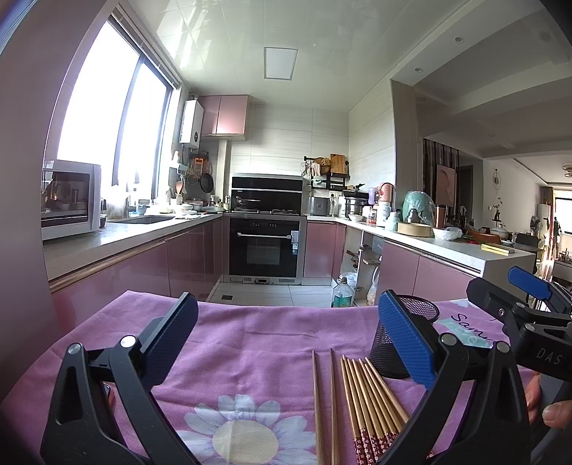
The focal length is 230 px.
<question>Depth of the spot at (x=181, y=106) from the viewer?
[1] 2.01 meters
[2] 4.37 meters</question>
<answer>[1]</answer>
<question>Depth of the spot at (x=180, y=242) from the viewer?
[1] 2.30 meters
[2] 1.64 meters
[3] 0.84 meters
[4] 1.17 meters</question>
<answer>[4]</answer>
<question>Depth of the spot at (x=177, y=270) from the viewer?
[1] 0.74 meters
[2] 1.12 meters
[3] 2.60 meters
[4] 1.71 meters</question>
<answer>[2]</answer>
